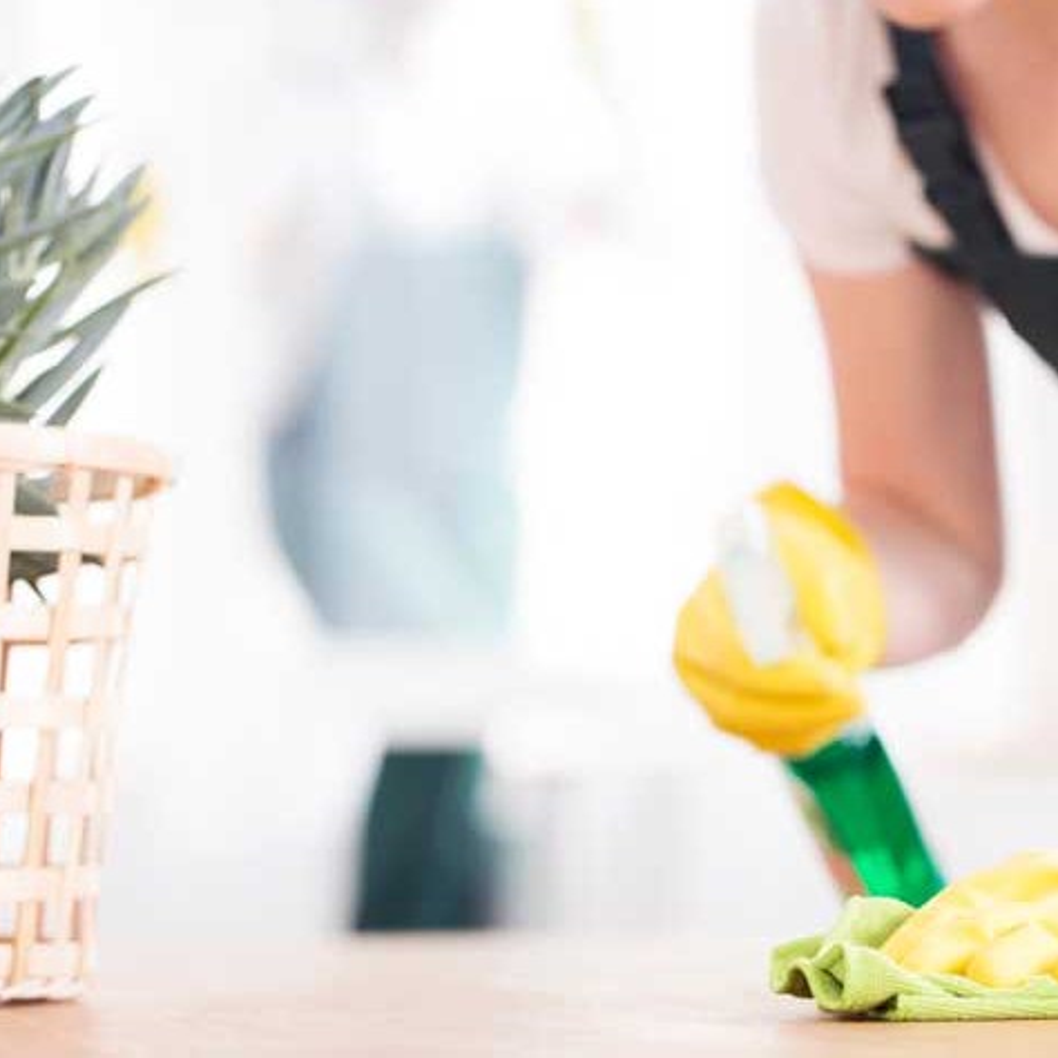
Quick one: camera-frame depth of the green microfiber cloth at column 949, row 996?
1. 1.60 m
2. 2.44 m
1
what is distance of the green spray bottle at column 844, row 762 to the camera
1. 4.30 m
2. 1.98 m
2
